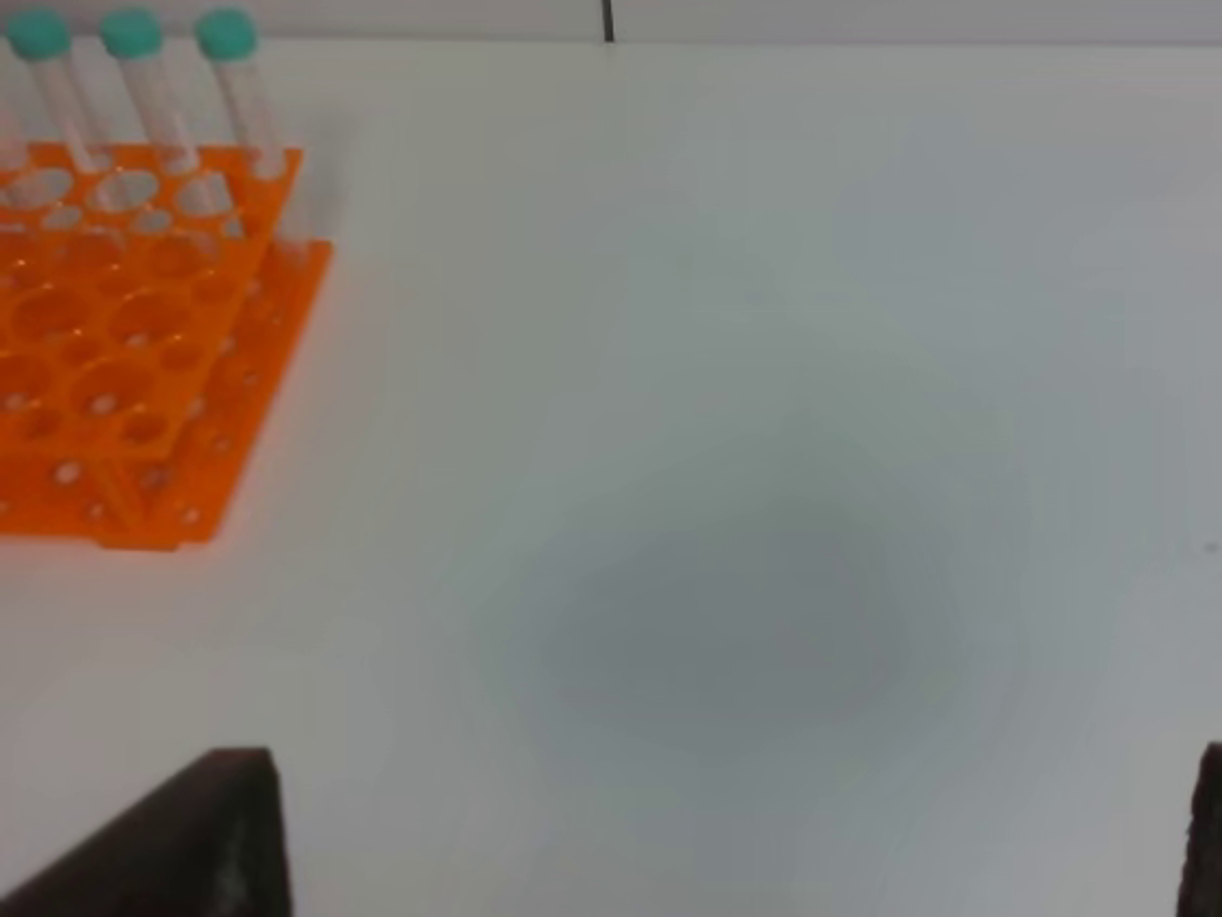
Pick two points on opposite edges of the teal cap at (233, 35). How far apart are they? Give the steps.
Physical span ≈ 2.2 cm
Endpoints: (196, 35), (256, 35)
Apparent span = 256 − 196 = 60 px
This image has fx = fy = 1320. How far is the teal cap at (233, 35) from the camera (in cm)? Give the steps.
Depth = focal length × physical span / apparent span = 1320 × 2.2 / 60 = 48.4 cm
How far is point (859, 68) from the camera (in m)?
0.683
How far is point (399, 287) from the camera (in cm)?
57.1
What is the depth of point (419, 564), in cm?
47.2
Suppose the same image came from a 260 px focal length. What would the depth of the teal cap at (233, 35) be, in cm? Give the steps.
Depth = focal length × physical span / apparent span = 260 × 2.2 / 60 = 9.5 cm
